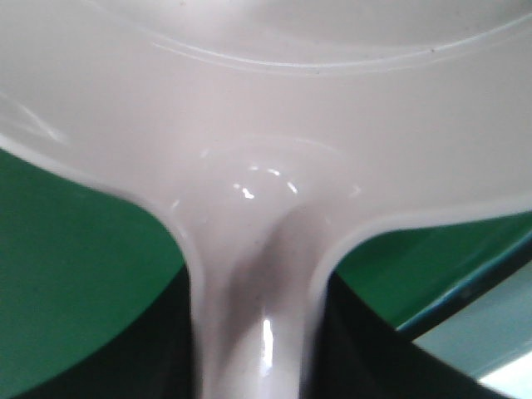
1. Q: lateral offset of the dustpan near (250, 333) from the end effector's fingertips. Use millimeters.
Left by 2 mm.
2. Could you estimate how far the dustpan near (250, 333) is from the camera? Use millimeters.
100 mm.
